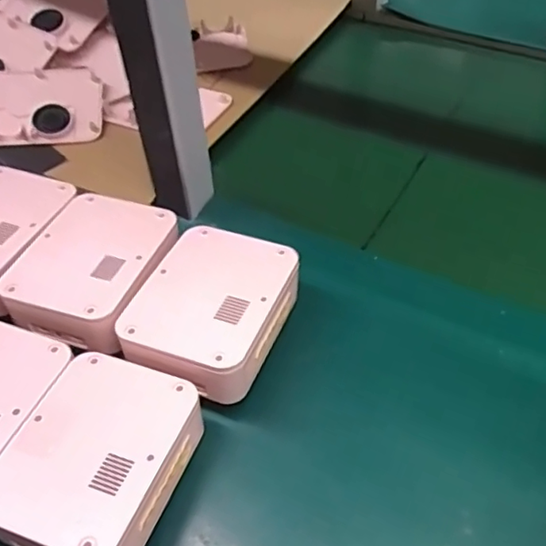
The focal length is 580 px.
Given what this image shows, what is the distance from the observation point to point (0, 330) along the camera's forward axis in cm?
41.7

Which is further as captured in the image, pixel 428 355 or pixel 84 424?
pixel 428 355

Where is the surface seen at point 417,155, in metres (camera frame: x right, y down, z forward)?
(0.147, -0.118, 0.593)

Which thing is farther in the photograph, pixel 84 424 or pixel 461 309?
pixel 461 309

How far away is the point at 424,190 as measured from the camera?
581 millimetres

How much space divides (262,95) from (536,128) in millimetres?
395

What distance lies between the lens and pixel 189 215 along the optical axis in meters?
0.534

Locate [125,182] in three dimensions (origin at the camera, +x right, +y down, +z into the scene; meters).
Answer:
(-0.166, -0.101, 0.662)

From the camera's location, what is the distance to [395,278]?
0.458m

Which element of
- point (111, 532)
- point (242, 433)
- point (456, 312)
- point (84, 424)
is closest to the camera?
point (111, 532)

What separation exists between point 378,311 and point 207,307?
13.4cm

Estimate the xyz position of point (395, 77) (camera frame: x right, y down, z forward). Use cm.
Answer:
(16.8, -26.6, 81.3)

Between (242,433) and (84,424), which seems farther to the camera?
(242,433)

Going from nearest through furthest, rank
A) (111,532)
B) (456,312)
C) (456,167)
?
(111,532), (456,312), (456,167)

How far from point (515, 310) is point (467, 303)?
4.0 centimetres

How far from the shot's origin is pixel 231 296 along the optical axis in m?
0.419

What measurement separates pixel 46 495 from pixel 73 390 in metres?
0.074

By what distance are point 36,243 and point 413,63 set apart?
58.6 cm

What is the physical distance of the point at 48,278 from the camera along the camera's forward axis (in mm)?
438

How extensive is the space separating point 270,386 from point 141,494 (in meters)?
0.127

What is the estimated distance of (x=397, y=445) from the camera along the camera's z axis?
43.6 centimetres

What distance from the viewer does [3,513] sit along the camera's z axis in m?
0.328

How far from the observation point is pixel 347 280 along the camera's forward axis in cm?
46.5
